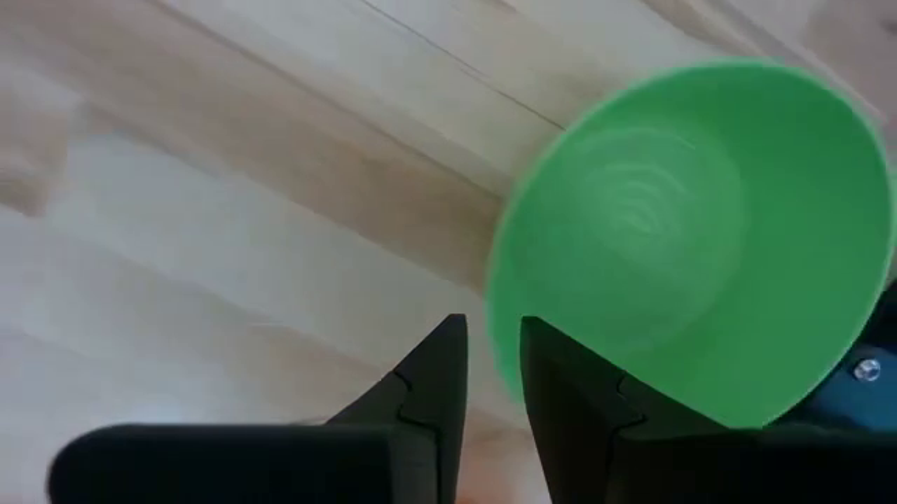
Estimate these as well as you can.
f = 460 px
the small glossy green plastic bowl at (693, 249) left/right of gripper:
Right
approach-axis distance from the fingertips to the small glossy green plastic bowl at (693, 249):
7 centimetres
